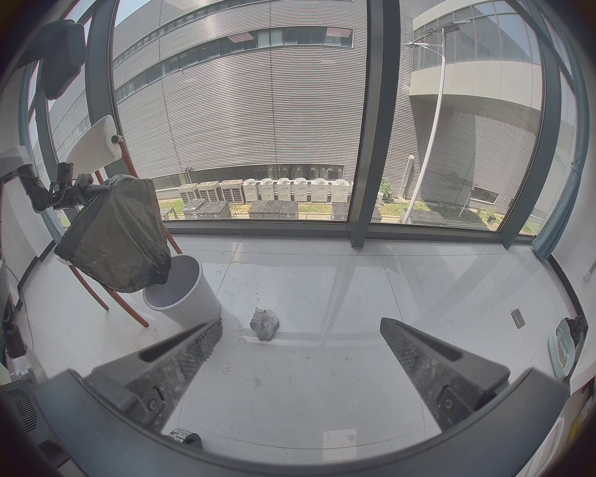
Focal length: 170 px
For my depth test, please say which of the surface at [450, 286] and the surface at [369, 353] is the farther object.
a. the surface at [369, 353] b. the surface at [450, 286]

b. the surface at [450, 286]

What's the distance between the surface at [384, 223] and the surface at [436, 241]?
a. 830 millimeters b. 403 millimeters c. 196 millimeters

b. 403 millimeters

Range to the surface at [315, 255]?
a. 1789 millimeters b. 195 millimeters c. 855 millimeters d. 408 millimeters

c. 855 millimeters

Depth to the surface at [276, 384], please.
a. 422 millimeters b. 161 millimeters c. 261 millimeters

a. 422 millimeters

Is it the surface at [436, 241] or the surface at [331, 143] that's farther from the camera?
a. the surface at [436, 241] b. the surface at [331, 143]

a. the surface at [436, 241]

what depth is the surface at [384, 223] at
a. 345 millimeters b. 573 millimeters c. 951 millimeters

c. 951 millimeters

